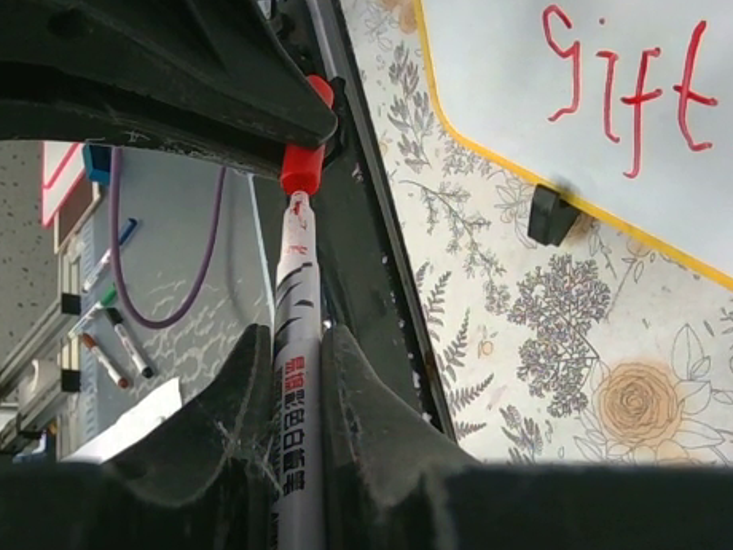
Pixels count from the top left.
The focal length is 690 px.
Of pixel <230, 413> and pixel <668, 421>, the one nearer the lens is pixel <230, 413>.
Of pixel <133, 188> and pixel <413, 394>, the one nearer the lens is pixel <413, 394>.
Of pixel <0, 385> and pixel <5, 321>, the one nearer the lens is pixel <0, 385>.
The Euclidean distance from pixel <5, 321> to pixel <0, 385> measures 132 cm.
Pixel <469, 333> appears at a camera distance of 42 cm.
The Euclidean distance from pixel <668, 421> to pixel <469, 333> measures 12 cm.
